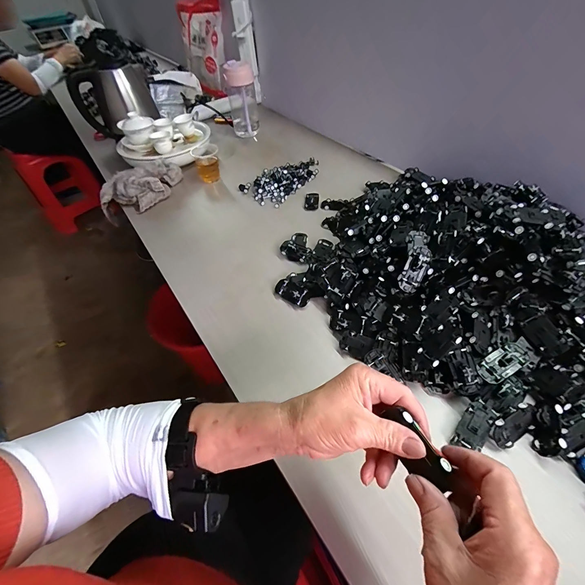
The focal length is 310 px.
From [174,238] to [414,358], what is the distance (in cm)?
53.0

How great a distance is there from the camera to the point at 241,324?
1.722 ft

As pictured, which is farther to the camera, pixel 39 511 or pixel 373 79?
pixel 373 79

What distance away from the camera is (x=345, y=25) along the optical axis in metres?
1.057

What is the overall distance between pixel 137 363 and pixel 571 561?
1.267m

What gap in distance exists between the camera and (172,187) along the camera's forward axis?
0.757 meters

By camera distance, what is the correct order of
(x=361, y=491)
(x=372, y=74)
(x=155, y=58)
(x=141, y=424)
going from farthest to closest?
(x=155, y=58), (x=372, y=74), (x=361, y=491), (x=141, y=424)

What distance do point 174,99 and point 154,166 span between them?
55.2 centimetres

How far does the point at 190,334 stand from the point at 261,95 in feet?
2.925

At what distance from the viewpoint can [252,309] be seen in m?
0.520

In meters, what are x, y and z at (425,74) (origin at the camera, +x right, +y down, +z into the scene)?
(0.483, -0.795, 1.113)

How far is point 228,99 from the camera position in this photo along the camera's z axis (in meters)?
1.029

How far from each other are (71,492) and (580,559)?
46.4 cm

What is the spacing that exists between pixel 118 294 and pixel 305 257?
121.9cm

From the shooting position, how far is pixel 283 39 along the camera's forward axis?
1030 mm

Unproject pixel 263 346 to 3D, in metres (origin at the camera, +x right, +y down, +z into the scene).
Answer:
(-0.050, 0.093, 0.522)

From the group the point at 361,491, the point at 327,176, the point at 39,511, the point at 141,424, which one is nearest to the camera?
the point at 39,511

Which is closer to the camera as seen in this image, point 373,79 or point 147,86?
point 147,86

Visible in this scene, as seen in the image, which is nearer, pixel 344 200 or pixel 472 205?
pixel 472 205

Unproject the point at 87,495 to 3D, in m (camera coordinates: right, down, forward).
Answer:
(-0.176, 0.174, 0.263)

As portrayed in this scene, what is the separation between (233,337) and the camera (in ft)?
1.727

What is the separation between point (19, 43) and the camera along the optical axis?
4.088ft

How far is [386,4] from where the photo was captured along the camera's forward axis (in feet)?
3.369
